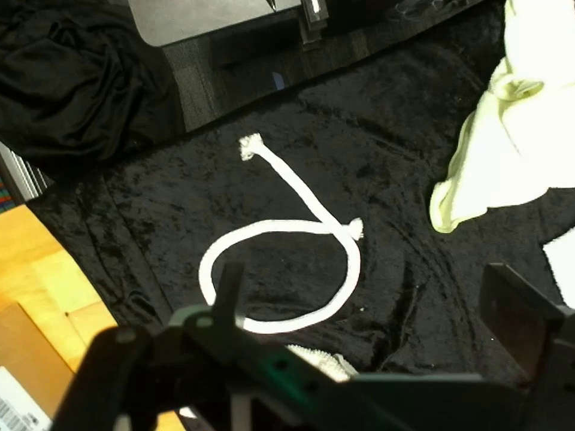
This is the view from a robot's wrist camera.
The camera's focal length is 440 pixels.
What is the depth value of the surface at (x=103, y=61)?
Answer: Close to 131 cm.
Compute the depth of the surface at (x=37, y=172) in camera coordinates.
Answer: 141 cm.
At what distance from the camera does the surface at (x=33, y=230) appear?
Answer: Depth: 53 cm.
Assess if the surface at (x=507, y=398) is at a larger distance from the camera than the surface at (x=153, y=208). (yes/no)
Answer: no
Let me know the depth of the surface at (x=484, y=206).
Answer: It's roughly 48 cm from the lens.
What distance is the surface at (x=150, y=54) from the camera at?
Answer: I'd estimate 135 cm.
